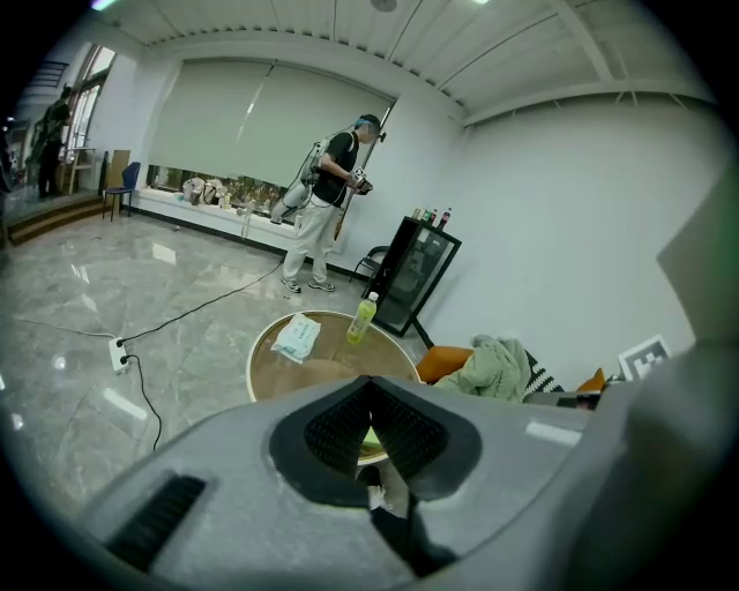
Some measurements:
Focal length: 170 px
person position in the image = x=327, y=207
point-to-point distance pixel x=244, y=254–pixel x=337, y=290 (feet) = 4.0
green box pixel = Not in frame
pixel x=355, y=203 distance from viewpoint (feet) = 6.9
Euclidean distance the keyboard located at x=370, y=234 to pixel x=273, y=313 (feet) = Not found
